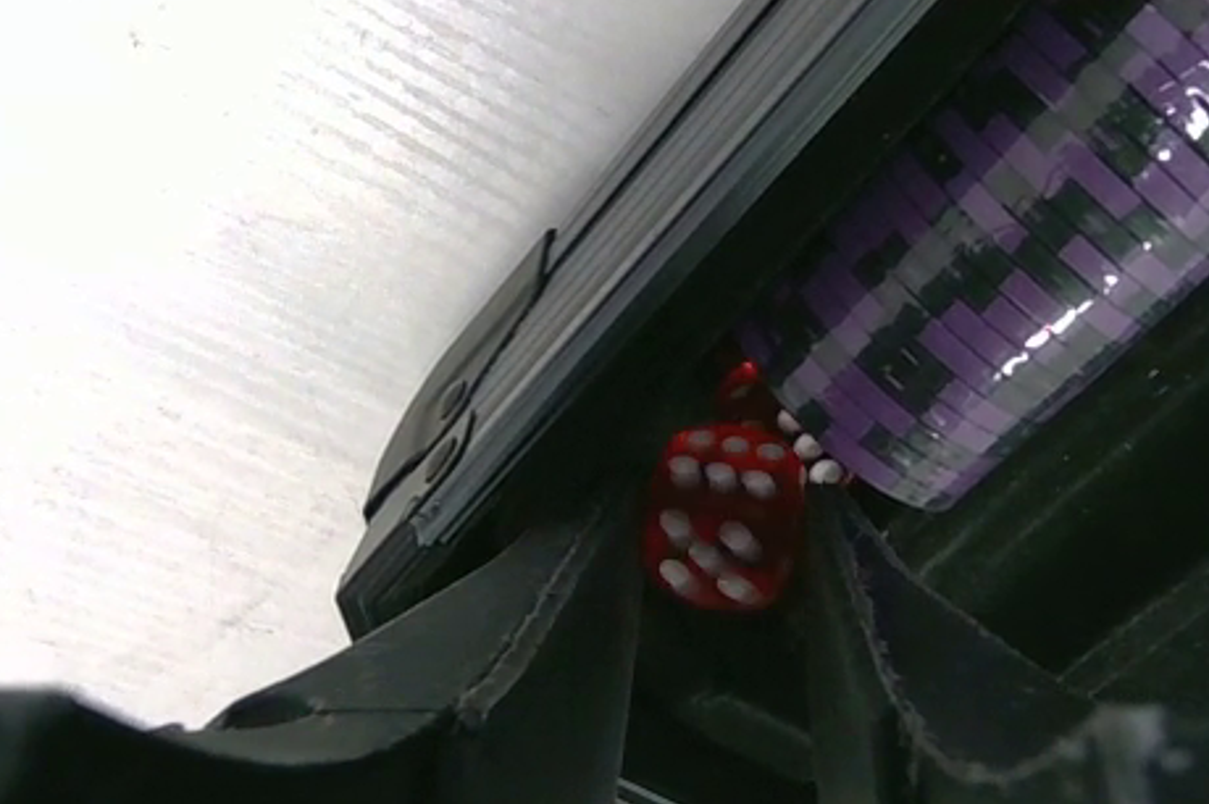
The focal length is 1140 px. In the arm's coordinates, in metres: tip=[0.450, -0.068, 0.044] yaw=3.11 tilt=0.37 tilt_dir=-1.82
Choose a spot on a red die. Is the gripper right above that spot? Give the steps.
Red die: pixel (718, 539)
Where the gripper would land: (716, 500)
Offset right in the picture ≈ 0.000 m
Offset up in the picture ≈ 0.001 m
Picture right, in the arm's axes = (cos(yaw), sin(yaw)) = (cos(3.11), sin(3.11)) = (-1.000, 0.032)
Picture up, in the arm's axes = (-sin(yaw), cos(yaw)) = (-0.032, -1.000)
Move = offset right × picture right + offset up × picture up = 0.000 × (-1.000, 0.032) + 0.001 × (-0.032, -1.000) = (0.000, -0.001) m
New position = tip + move = (0.450, -0.068) + (0.000, -0.001) = (0.450, -0.069) m
Length of the move = √(0.000² + (-0.001)²) = 0.001 m
Lined up (within 0.02 m)? 0.001 < 0.02, so yes
